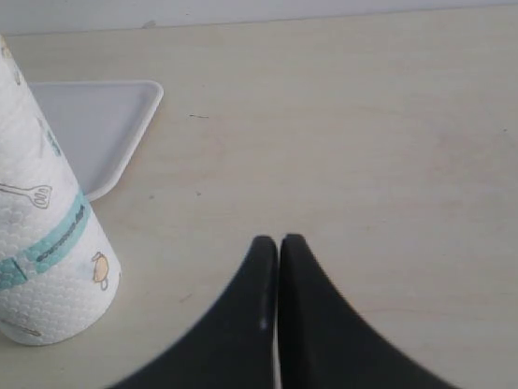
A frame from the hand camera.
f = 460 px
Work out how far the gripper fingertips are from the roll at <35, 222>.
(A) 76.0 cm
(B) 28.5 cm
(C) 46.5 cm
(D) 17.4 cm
(D) 17.4 cm
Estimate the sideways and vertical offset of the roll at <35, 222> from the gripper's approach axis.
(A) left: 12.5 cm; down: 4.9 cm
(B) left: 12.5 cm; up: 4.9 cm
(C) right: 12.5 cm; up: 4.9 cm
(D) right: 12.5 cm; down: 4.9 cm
(A) left: 12.5 cm; down: 4.9 cm
